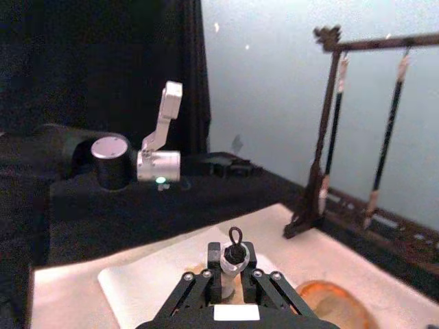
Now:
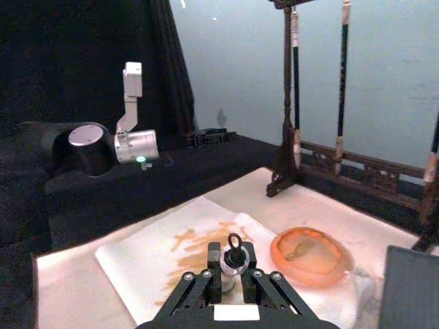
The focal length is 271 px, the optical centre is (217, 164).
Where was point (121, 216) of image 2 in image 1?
[129, 236]
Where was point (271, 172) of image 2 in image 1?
[290, 212]
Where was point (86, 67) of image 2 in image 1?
[111, 74]
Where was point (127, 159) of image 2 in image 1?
[147, 178]
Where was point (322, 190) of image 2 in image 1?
[342, 239]
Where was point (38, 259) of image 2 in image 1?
[35, 272]
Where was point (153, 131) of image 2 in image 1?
[178, 153]
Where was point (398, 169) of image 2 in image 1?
[436, 236]
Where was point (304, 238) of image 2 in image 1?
[327, 294]
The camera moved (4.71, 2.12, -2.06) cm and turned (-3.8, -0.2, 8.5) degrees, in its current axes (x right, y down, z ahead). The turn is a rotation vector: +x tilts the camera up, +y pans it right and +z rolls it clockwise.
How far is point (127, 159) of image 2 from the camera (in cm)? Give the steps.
In image 1: (147, 178)
Lens distortion: small
With the camera's turn undone = (147, 178) rotated by (3.8, 0.2, -8.5) degrees = (150, 170)
Disparity in x = 150 − 127 = 23 px
Pixels from centre = 150 − 217 = -67 px
Depth = (focal length × move right − pixels from centre × move ahead) ÷ disparity = (271 × 4.71 − (-67) × (-2.06)) ÷ 23 = (1276.41 − 138.02) ÷ 23 = 1138.39 ÷ 23 = 49.5 cm
